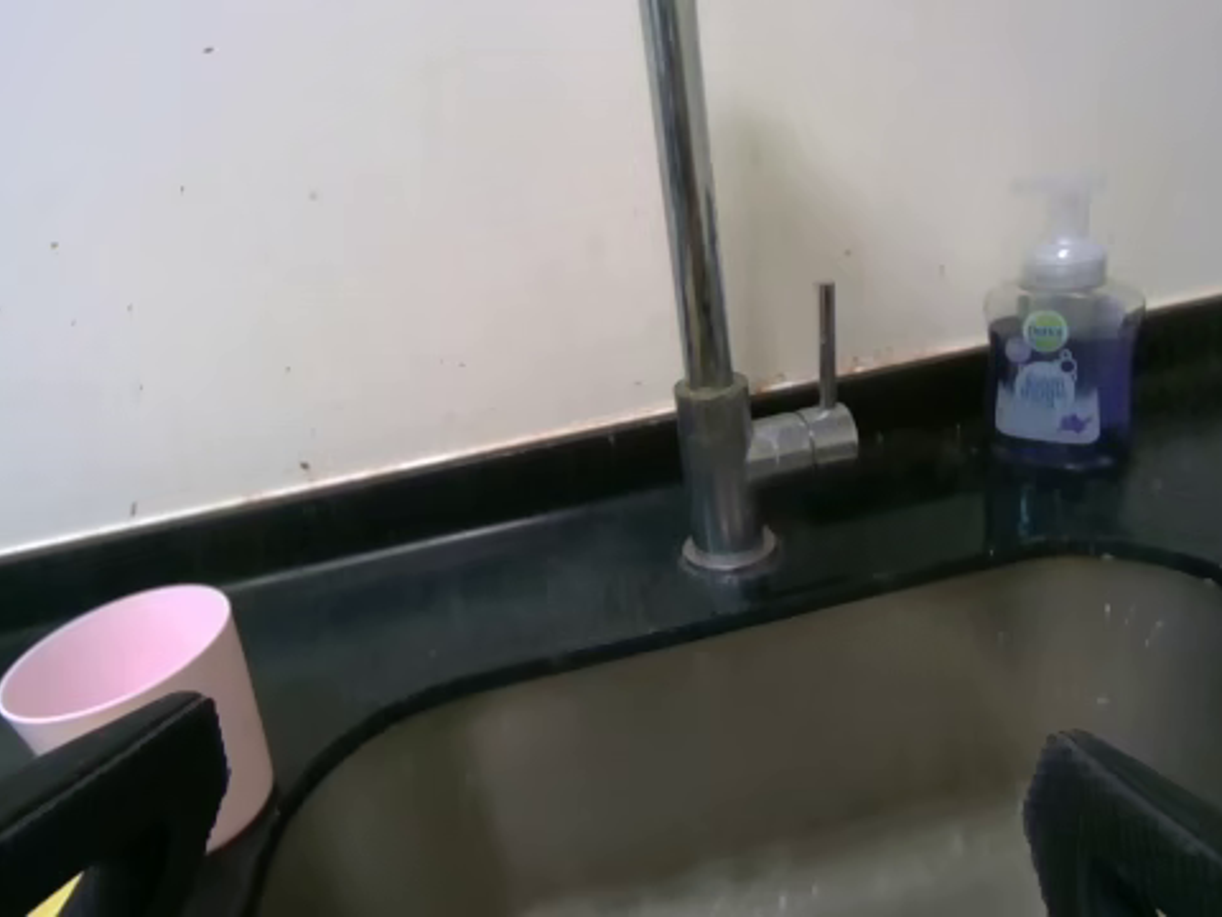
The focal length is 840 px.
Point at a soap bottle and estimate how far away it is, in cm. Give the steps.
Location: (1062, 317)
Endpoints: (1047, 467), (1078, 181)
Size in the image = √((1078 − 1047)² + (467 − 181)²) = 288 px
Physical size ≈ 16.7 cm
Depth = focal length × physical size ÷ size in the image = 840 × 16.7 ÷ 288 = 48.7 cm
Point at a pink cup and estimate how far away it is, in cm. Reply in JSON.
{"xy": [151, 648], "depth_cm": 33.1}
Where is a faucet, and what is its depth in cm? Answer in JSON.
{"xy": [739, 449], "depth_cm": 42.4}
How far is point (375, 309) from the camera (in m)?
0.472
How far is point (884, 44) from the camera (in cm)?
48.3
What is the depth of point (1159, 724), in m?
0.396
